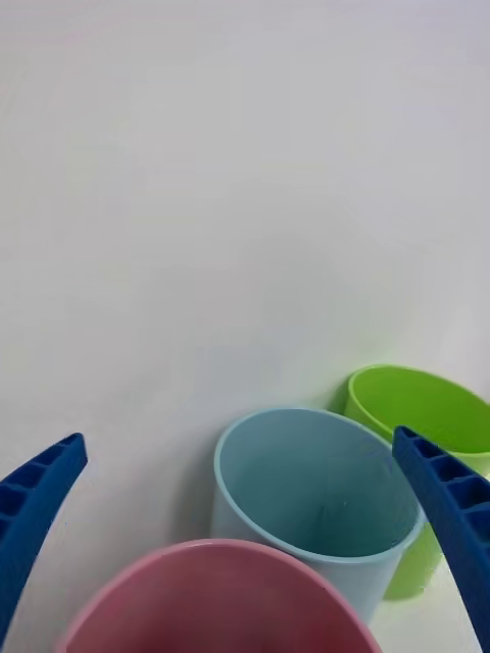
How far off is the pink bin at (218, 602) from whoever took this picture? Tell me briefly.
I'd say 265 millimetres.
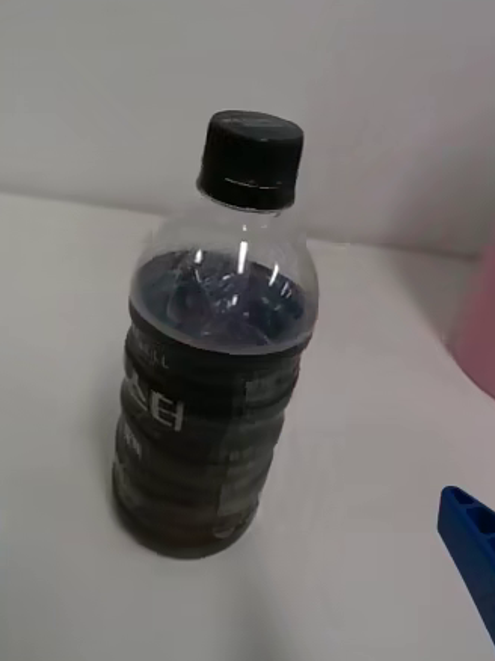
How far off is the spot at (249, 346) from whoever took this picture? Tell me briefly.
I'd say 197 millimetres.
